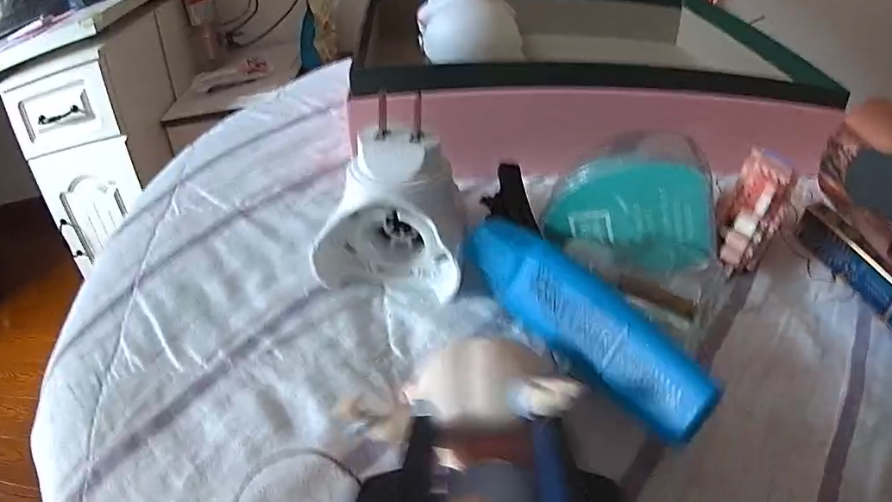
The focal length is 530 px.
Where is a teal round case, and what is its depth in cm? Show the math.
Pixel: (631, 213)
Edge pixels: (551, 199), (710, 225)
Span in the image = sqrt((710 - 551)**2 + (225 - 199)**2) = 161 px
Physical span ~ 5.9 cm
Depth = focal length * physical span / span in the image = 530 * 5.9 / 161 = 19.4 cm
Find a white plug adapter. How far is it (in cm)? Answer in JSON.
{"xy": [390, 222], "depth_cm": 18.3}
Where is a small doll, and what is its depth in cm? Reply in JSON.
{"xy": [485, 411], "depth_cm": 11.9}
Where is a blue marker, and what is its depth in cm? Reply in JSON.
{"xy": [588, 325], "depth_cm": 14.6}
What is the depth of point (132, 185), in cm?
89.8
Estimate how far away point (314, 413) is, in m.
0.15
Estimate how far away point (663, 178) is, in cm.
17.6
